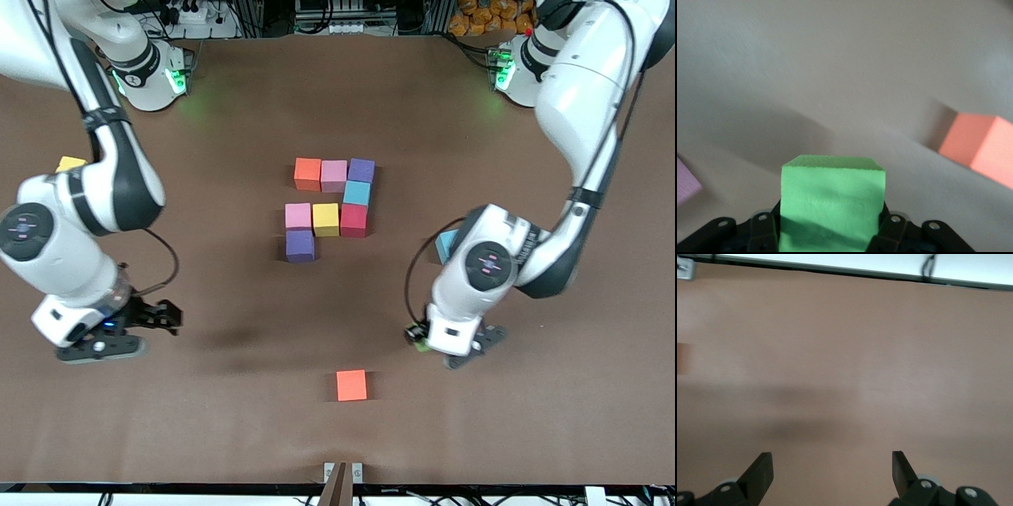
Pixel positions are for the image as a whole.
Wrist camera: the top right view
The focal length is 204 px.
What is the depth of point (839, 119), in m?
0.252
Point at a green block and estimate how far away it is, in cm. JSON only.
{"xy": [831, 202], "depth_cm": 11.8}
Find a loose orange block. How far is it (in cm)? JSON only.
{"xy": [979, 149], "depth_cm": 20.5}
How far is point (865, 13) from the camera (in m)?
0.239
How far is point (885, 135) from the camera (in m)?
0.259
